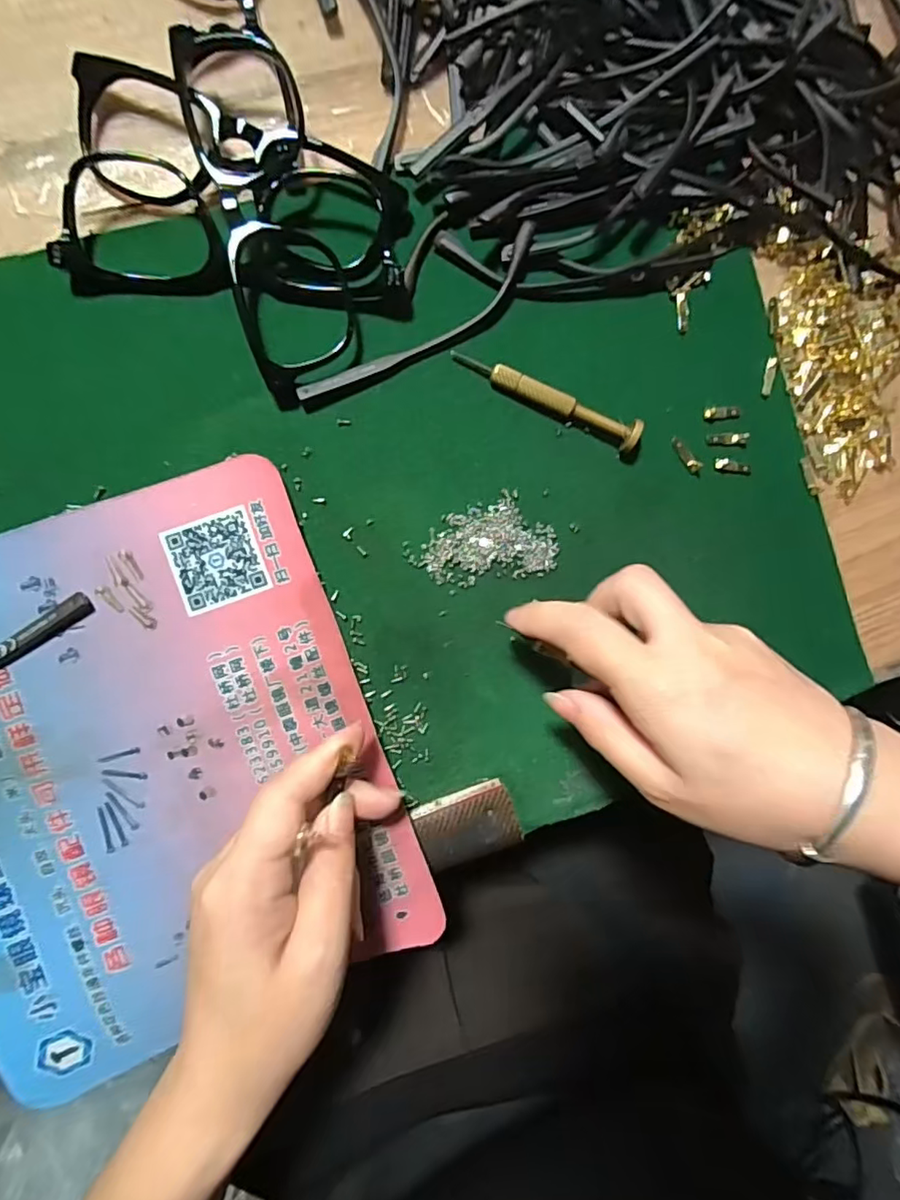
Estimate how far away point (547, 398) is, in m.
0.256
